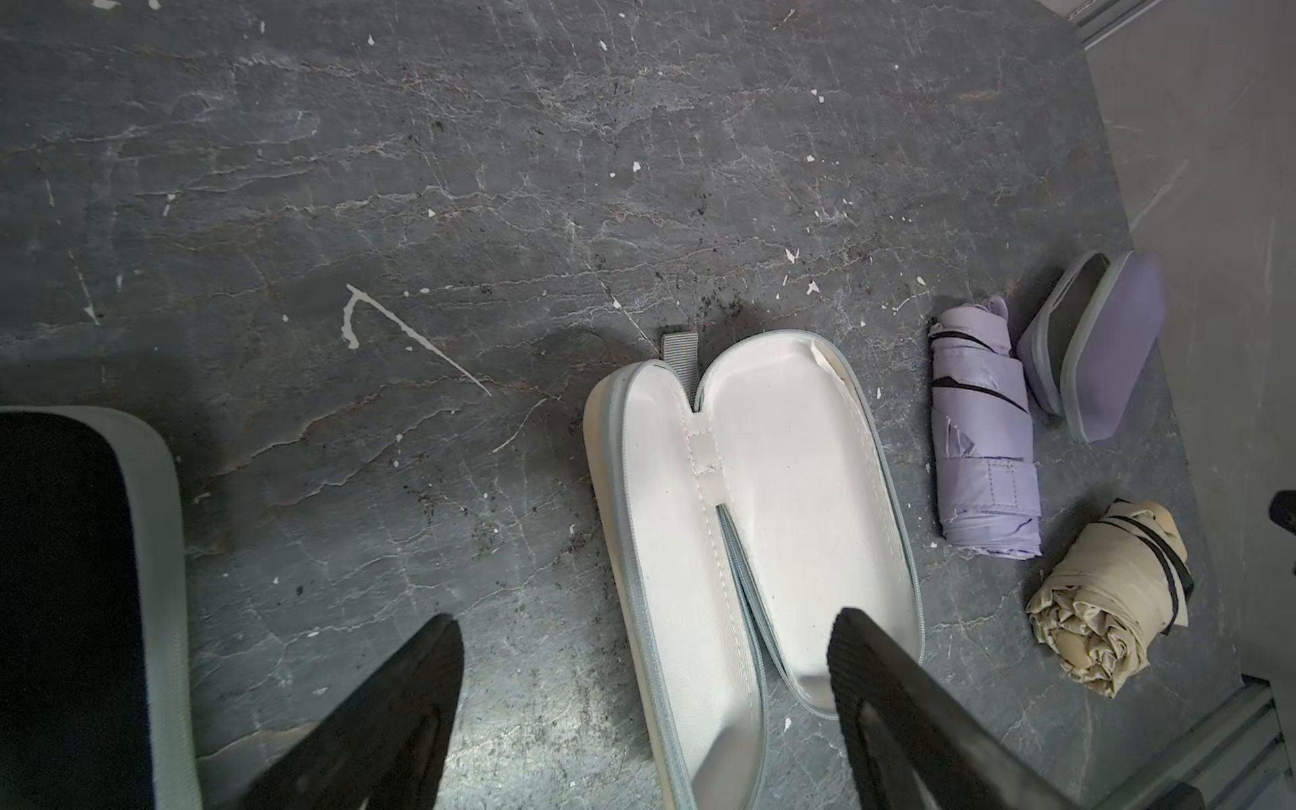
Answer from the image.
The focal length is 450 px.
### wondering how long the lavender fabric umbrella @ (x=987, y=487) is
The overall length of the lavender fabric umbrella @ (x=987, y=487) works out to 6.3 inches.

